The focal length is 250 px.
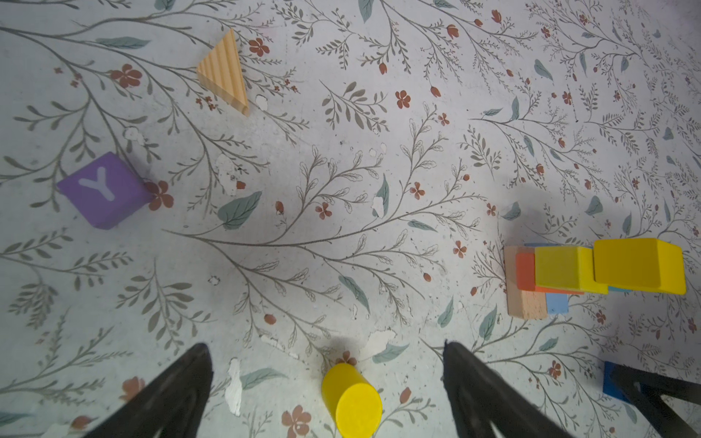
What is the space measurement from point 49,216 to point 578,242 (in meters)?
0.451

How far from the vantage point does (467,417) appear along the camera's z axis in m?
0.081

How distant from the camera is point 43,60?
149 millimetres

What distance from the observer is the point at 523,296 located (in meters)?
0.216

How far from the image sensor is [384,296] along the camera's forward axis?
7.58 inches

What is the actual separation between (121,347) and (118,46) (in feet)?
0.582

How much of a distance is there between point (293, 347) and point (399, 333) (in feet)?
0.270

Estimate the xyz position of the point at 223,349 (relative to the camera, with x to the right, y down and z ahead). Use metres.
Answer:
(-0.067, 0.078, 0.155)

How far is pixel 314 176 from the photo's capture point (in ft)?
0.620

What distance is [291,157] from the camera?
186 millimetres

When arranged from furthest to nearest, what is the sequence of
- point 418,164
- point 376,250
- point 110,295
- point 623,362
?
1. point 623,362
2. point 418,164
3. point 376,250
4. point 110,295

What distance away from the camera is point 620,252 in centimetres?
16.7

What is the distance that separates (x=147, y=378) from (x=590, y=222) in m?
0.431

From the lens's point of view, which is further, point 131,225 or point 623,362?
point 623,362

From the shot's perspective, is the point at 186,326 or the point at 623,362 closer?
the point at 186,326

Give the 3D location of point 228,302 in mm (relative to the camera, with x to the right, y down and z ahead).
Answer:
(-66, 52, 160)

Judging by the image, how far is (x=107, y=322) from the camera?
0.460 feet

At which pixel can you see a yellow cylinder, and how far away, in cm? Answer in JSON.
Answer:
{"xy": [351, 398], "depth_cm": 14.5}
